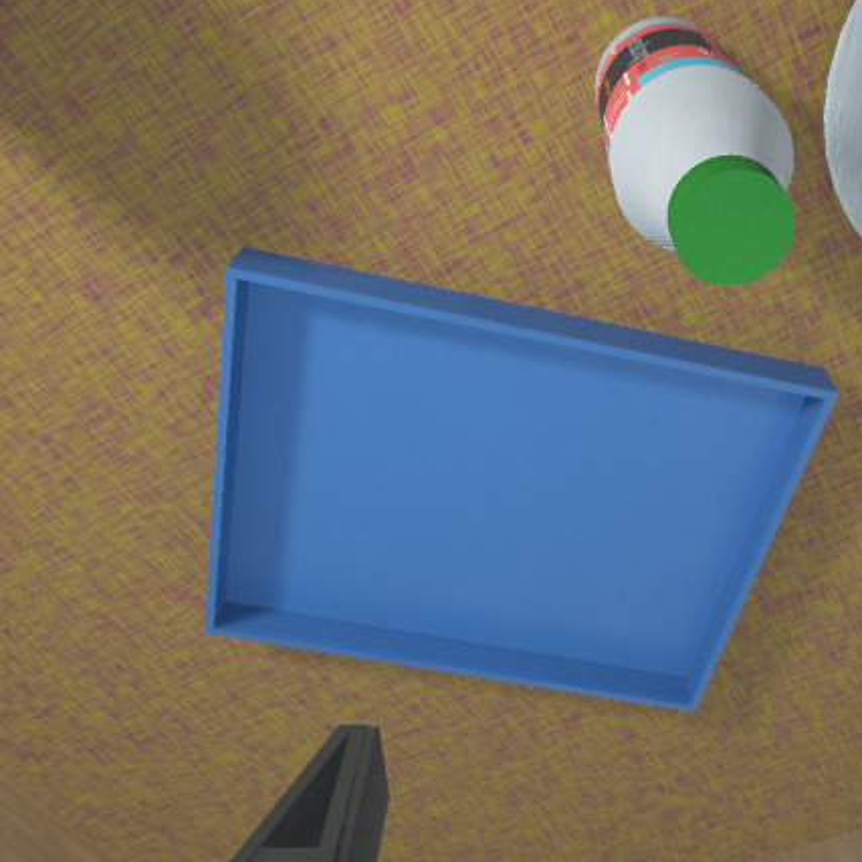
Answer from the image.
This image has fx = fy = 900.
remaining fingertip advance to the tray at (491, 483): 31.3 cm
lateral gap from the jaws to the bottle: 2.2 cm to the right
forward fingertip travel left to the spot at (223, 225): 31.2 cm
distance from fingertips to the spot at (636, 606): 41.6 cm
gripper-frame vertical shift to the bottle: 2.3 cm up
